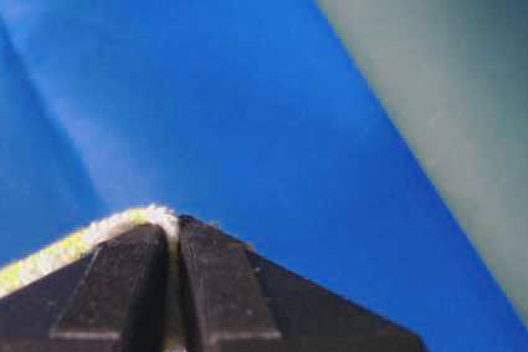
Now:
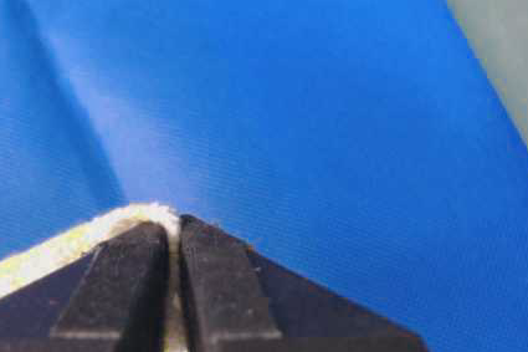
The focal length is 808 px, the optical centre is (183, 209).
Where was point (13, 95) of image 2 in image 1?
[8, 129]
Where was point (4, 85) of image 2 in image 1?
[1, 121]
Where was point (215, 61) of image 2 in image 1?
[174, 98]
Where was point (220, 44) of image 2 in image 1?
[177, 84]
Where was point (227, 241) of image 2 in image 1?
on the gripper
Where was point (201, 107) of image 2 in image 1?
[163, 134]
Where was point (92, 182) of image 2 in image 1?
[75, 196]
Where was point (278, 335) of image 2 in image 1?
on the gripper
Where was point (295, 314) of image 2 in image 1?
on the gripper
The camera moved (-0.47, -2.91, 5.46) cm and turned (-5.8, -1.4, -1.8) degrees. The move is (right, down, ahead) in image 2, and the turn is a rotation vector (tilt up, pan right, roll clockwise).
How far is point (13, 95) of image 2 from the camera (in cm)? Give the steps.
Match in image 1: (8, 129)
Lens distortion: small
With the camera's turn undone = (8, 129) rotated by (5.8, 1.4, 1.8) degrees = (30, 41)
Shift in y = 41 - 95 = -54 px
Pixels from centre = 41 - 209 = -168 px
Depth = (focal length · move down - pixels from centre · move ahead) / shift = (808 · (-2.91) - (-168) · 5.46) / (-54) = (-2351.28 - (-917.28)) / (-54) = -1434 / (-54) = 26.6 cm
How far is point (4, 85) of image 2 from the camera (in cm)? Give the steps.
Match in image 1: (1, 121)
Lens distortion: small
With the camera's turn undone = (1, 121) rotated by (5.8, 1.4, 1.8) degrees = (23, 32)
Shift in y = 32 - 85 = -53 px
Pixels from centre = 32 - 209 = -177 px
Depth = (focal length · move down - pixels from centre · move ahead) / shift = (808 · (-2.91) - (-177) · 5.46) / (-53) = (-2351.28 - (-966.42)) / (-53) = -1384.86 / (-53) = 26.1 cm
